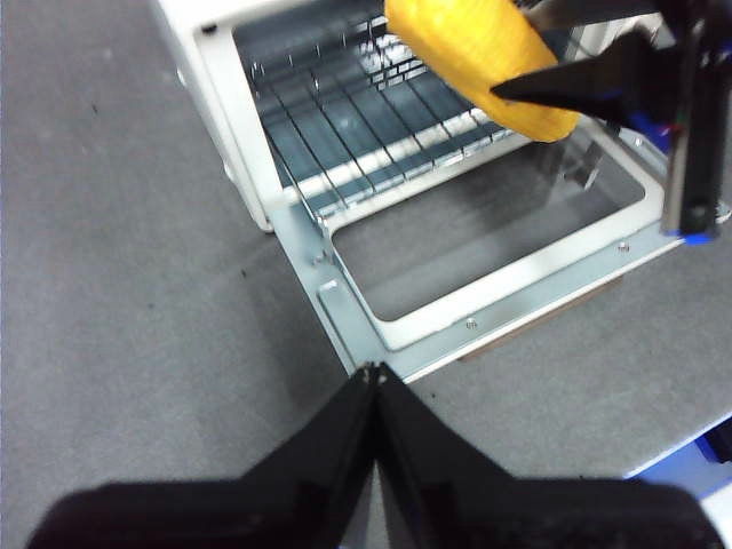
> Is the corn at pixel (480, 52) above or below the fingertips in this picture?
above
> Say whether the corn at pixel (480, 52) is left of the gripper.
no
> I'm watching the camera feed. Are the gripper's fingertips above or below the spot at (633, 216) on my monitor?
below
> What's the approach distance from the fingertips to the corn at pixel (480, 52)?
0.195m
